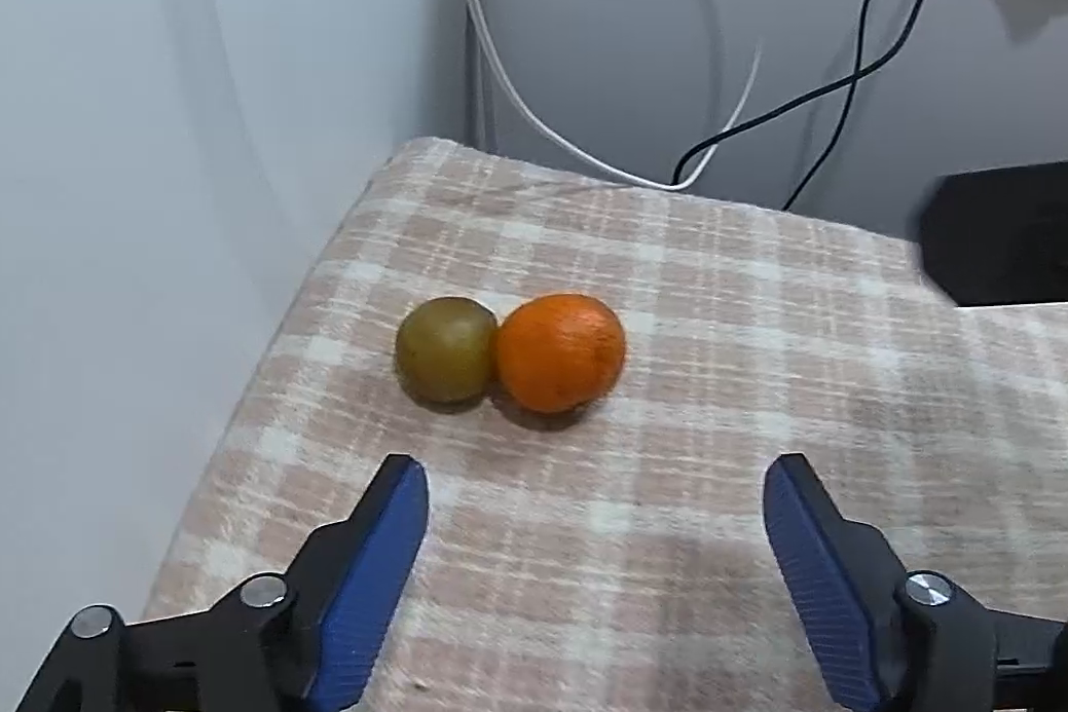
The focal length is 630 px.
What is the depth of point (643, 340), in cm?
21.9
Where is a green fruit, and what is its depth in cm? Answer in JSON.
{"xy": [446, 350], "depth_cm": 17.7}
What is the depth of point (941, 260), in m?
0.075
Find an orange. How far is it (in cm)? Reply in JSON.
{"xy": [558, 353], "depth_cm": 17.3}
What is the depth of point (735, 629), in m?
0.149
